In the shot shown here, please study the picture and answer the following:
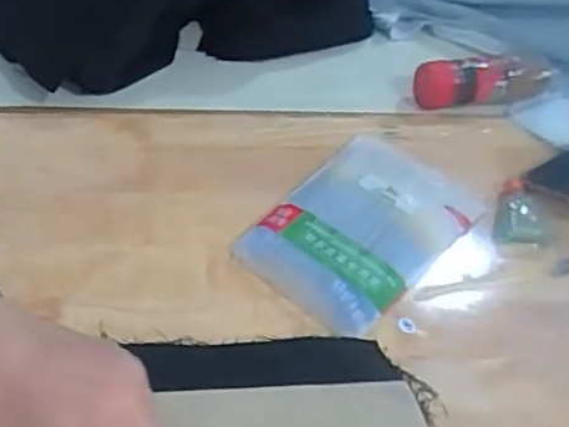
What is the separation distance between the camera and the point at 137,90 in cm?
63.6

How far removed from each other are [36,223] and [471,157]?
35.5cm

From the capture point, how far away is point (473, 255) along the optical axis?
21.63 inches

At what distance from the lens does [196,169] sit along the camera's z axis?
0.577 m

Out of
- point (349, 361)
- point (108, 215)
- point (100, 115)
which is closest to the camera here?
point (349, 361)

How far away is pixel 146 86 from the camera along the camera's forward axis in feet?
2.104

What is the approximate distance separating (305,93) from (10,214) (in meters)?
0.292

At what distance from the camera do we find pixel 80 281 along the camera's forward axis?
47.9 cm

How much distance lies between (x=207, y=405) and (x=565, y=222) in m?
0.325

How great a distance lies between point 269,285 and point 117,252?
114mm

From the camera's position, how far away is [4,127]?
582 millimetres

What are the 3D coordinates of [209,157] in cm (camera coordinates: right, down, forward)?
(-6.5, -4.7, 59.1)

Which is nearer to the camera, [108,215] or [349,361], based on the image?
[349,361]

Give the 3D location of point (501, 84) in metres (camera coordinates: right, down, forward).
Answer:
(0.180, -0.111, 0.666)

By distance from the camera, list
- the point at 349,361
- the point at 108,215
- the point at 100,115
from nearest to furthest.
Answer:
the point at 349,361 < the point at 108,215 < the point at 100,115

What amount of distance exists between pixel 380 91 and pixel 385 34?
0.294ft

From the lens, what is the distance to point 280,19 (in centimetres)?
69.1

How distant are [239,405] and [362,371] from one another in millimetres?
83

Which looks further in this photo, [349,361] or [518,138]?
[518,138]

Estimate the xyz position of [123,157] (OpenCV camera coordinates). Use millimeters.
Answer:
(-135, -47, 573)

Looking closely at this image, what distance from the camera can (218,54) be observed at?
0.695m

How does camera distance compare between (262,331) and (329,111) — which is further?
(329,111)

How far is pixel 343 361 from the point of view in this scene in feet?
1.489
